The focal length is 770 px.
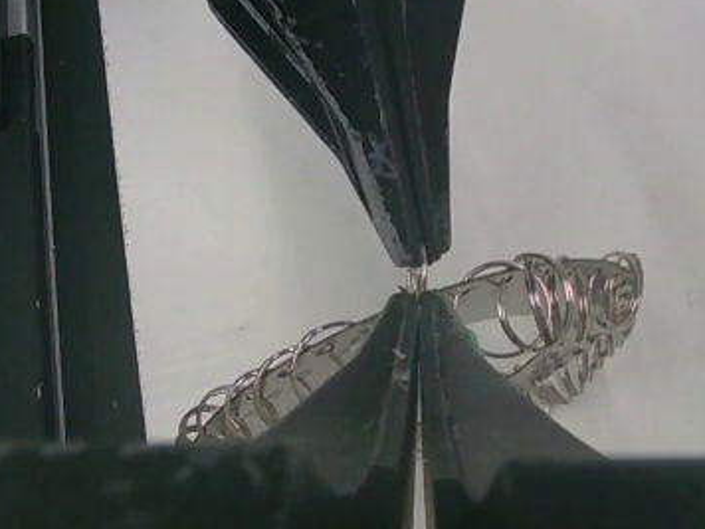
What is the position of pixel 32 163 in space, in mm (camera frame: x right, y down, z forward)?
(-151, -49, 380)

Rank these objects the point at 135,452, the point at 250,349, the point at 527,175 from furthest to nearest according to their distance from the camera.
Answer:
the point at 527,175 → the point at 250,349 → the point at 135,452

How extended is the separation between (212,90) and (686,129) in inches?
9.19

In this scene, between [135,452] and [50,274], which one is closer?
[135,452]

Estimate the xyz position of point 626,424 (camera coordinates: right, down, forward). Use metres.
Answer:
(0.106, 0.062, 0.291)

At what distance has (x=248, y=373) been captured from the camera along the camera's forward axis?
0.313 m

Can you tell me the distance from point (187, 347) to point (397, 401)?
0.807ft

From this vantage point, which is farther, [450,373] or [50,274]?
[50,274]

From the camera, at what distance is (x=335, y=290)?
0.333 m

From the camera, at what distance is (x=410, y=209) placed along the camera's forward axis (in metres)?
0.159

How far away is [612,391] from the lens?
11.74 inches

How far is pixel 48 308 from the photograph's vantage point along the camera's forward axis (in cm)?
34.4

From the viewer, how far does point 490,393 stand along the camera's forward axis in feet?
0.316

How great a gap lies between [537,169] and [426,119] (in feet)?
0.710

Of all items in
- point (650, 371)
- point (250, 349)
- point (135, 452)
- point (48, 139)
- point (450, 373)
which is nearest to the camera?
point (135, 452)

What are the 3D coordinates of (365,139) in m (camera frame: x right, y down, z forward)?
(0.003, -0.023, 0.145)

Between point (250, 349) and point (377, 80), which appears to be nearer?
point (377, 80)

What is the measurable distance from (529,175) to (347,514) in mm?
322

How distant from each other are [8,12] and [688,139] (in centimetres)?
35.9

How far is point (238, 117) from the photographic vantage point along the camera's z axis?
38.3 cm

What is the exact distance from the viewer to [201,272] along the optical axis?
1.128ft

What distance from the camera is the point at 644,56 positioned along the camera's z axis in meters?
0.375

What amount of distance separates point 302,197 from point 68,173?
11.6 centimetres
